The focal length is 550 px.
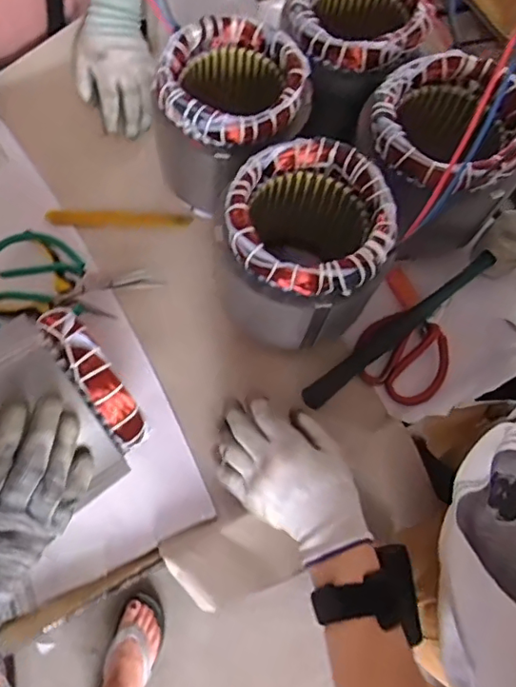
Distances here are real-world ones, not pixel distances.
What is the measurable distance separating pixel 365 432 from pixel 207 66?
1.320 ft

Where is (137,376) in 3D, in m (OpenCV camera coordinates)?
(-0.123, 0.032, 0.551)

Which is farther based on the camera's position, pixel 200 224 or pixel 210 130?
pixel 200 224

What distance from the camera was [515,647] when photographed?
0.852 ft

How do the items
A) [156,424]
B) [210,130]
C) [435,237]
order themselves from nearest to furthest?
1. [210,130]
2. [156,424]
3. [435,237]

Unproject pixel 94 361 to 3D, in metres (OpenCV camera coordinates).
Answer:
(-0.122, 0.013, 0.403)

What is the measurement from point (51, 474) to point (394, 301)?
0.397 m

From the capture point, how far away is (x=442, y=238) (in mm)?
606

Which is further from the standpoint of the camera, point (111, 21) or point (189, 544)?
point (111, 21)

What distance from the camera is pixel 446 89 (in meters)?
0.540

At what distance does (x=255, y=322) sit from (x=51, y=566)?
0.290 metres

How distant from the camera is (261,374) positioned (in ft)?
1.796

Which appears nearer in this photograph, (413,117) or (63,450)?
(63,450)

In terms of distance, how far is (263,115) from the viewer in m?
0.480

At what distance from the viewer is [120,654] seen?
1.151 m

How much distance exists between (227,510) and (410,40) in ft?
1.585

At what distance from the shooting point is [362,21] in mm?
604

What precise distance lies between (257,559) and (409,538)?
140 mm

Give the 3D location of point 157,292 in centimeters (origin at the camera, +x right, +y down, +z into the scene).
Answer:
(-10.6, -5.4, 56.7)

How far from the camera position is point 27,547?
0.360 metres

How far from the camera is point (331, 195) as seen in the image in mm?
511

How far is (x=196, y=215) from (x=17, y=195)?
0.202 meters

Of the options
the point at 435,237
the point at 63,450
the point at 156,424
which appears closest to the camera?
the point at 63,450
